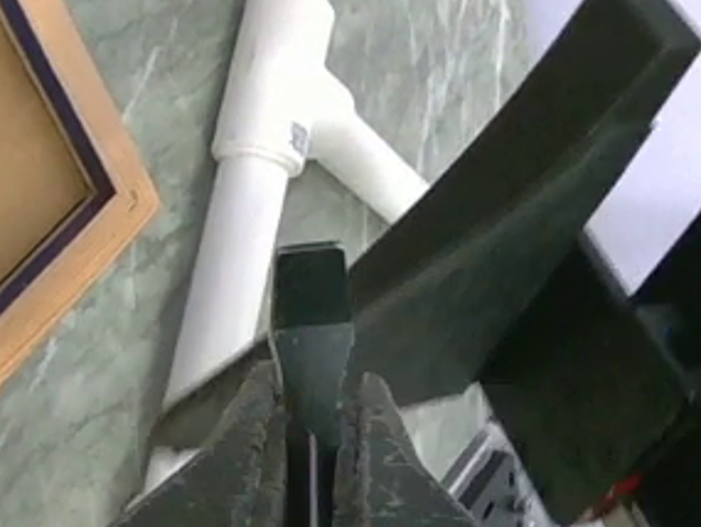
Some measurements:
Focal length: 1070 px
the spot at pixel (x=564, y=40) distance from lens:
7 in.
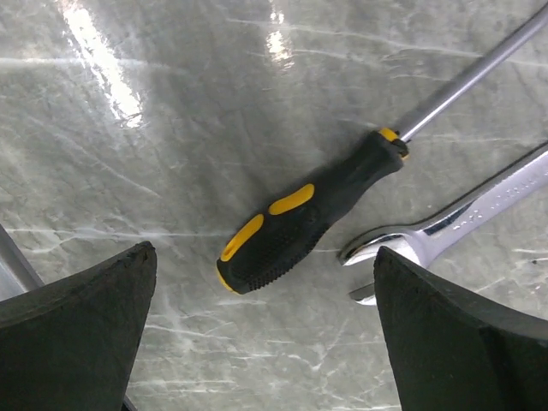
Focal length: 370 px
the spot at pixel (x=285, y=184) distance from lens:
7 in.
